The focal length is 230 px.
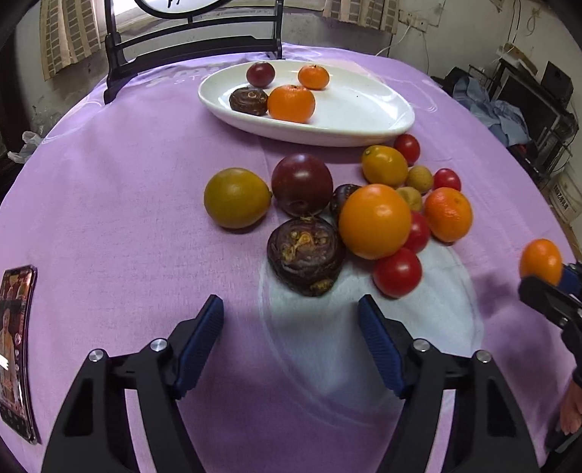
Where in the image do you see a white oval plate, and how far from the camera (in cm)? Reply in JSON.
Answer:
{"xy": [370, 139], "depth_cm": 17.5}

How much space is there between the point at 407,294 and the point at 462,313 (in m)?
0.058

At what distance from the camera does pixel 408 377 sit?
2.35 inches

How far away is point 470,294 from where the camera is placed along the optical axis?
135 millimetres

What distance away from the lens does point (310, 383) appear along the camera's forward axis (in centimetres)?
10.1

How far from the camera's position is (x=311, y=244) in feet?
0.396

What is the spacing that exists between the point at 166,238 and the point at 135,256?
25 millimetres

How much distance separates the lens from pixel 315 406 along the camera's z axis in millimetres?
94

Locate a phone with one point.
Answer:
(13, 350)

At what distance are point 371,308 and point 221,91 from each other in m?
0.289

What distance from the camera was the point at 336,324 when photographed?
12.0cm

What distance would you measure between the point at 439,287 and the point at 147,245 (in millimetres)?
203

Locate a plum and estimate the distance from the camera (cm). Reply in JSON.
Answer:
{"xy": [301, 184], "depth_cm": 13.7}

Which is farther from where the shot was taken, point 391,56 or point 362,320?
point 391,56

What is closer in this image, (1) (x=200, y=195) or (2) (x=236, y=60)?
(1) (x=200, y=195)

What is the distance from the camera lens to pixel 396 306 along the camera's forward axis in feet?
0.421

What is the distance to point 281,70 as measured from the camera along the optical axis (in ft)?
0.977

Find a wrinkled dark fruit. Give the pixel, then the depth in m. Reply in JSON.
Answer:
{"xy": [305, 256], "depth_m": 0.118}

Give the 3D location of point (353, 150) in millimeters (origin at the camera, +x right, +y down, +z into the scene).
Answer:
(61, -85, 212)

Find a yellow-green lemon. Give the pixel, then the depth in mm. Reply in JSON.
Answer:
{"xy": [237, 199], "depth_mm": 130}

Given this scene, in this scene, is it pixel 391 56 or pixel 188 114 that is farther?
pixel 391 56

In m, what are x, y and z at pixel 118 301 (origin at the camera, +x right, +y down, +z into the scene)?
(-0.108, 0.040, 0.112)
